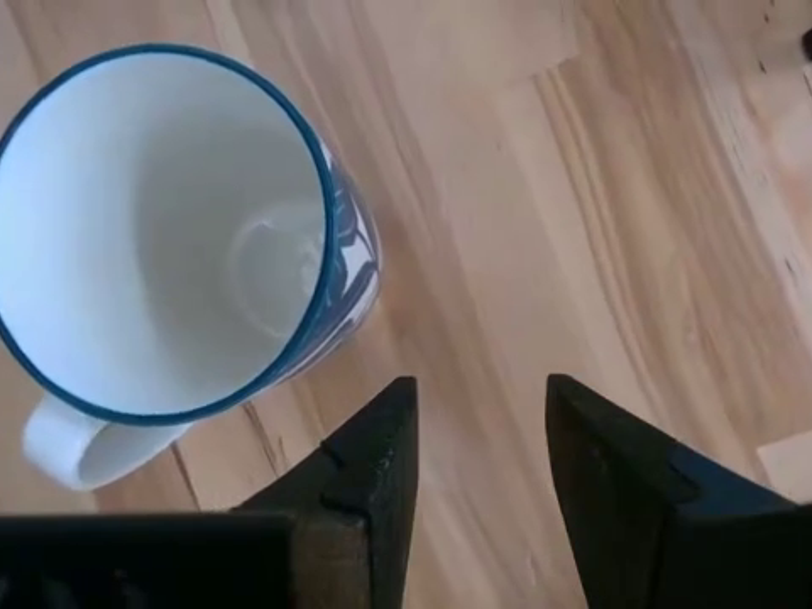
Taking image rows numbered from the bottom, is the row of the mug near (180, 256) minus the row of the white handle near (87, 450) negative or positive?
Positive
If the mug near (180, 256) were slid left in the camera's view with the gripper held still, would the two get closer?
No
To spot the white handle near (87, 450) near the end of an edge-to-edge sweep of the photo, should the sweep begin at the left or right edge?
Right
